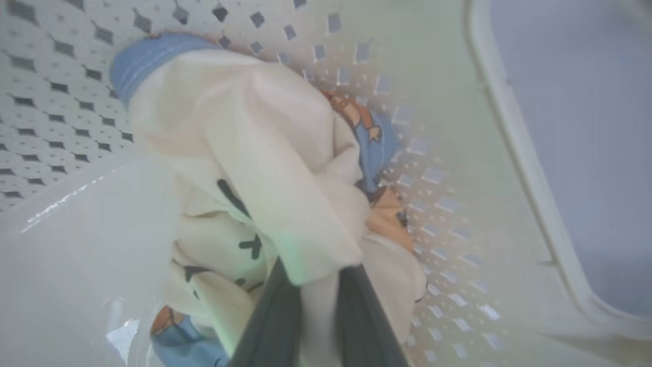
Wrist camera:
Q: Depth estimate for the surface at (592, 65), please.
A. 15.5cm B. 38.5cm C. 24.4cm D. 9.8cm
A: C.
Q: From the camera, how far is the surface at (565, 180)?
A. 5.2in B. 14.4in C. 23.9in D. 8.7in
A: D.
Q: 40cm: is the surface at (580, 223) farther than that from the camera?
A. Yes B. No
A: B.
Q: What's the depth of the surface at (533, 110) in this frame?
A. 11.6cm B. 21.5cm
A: B.
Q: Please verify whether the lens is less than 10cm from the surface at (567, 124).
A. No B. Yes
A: A.
